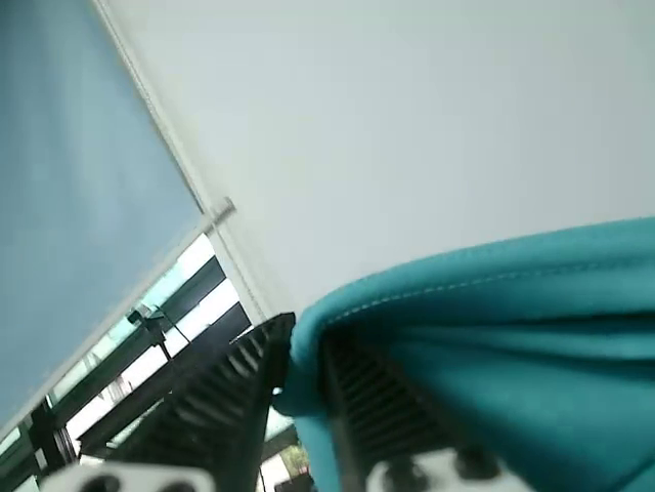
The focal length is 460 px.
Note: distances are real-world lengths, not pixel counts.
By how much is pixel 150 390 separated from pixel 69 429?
1.131ft

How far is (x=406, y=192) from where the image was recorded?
62.0 cm

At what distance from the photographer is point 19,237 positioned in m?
1.168

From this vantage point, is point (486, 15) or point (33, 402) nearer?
point (486, 15)

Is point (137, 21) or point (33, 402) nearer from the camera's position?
point (137, 21)

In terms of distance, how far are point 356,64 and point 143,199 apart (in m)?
0.538

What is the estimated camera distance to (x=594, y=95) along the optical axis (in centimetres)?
52.0

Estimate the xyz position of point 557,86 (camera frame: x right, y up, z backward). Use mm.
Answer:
(269, 187, -539)

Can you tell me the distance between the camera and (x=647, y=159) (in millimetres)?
493

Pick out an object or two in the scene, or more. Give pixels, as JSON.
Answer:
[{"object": "window blind", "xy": [72, 175]}, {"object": "teal shirt", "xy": [511, 339]}]

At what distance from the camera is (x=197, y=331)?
1.121 meters

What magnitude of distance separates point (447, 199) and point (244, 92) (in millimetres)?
397

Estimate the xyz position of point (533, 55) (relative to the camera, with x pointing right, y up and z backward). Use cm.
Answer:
(24.8, 22.9, -55.5)

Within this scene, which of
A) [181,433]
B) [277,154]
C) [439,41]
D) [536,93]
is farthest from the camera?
[277,154]

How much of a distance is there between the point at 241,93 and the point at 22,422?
1007 millimetres

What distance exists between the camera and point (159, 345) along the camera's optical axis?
1.138 m

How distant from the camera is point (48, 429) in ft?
4.205

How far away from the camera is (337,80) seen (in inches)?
27.09
